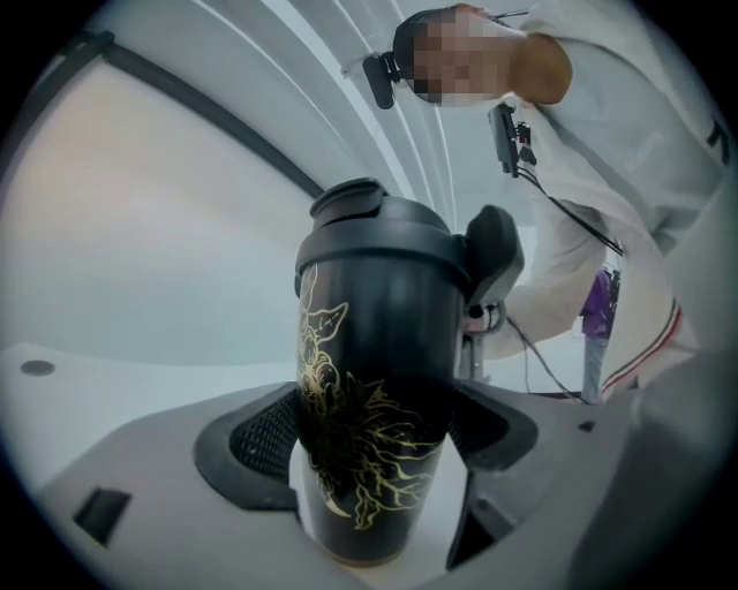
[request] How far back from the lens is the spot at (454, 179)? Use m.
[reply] ~1.021 m
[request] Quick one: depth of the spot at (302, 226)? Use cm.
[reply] ~100.6 cm
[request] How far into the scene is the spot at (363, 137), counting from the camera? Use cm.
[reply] ~77.5 cm
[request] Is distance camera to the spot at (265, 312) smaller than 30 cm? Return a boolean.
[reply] False
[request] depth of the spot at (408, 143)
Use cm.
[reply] ~85.4 cm
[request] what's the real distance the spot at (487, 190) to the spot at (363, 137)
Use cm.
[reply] ~96.0 cm
